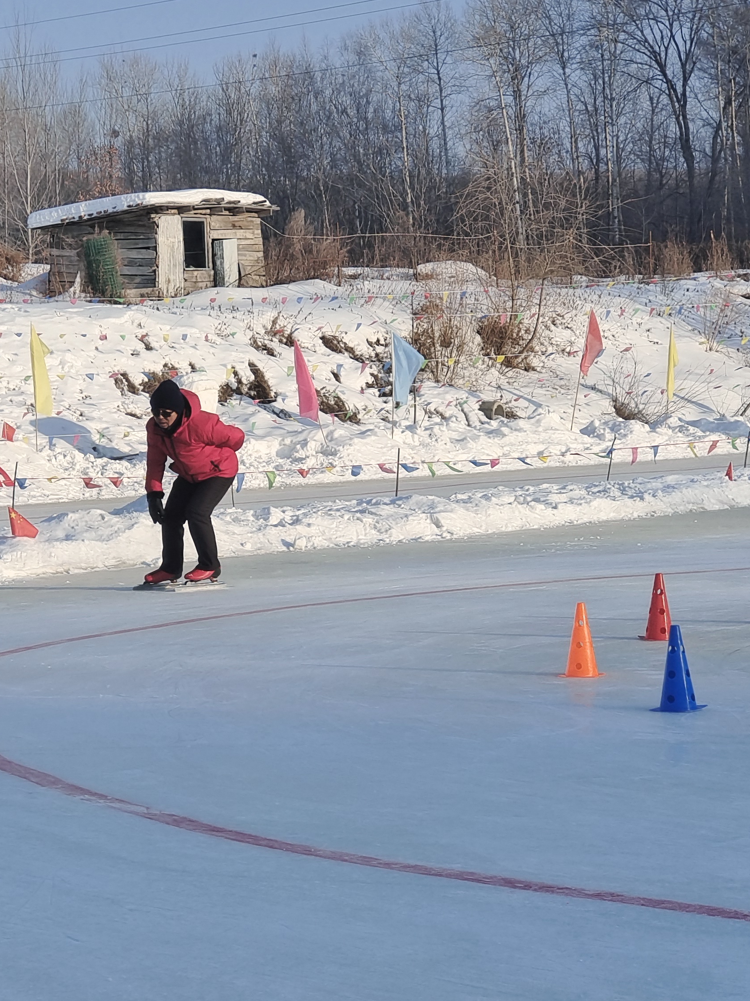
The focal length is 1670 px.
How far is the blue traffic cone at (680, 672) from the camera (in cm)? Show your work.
Endpoints: (674, 623), (659, 711)
True span ≈ 37.1 cm
Span in pixels = √((674 - 659)² + (711 - 623)²) = 89 px
Depth = focal length × true span / span in pixels = 1670 × 37.1 / 89 = 696.1 cm
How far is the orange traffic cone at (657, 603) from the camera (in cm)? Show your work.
Endpoints: (660, 572), (646, 640)
True span ≈ 37.1 cm
Span in pixels = √((660 - 646)² + (640 - 572)²) = 69 px
Depth = focal length × true span / span in pixels = 1670 × 37.1 / 69 = 897.9 cm
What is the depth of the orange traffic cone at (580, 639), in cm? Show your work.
Endpoints: (582, 602), (568, 677)
True span ≈ 35.7 cm
Span in pixels = √((582 - 568)² + (677 - 602)²) = 76 px
Depth = focal length × true span / span in pixels = 1670 × 35.7 / 76 = 784.5 cm
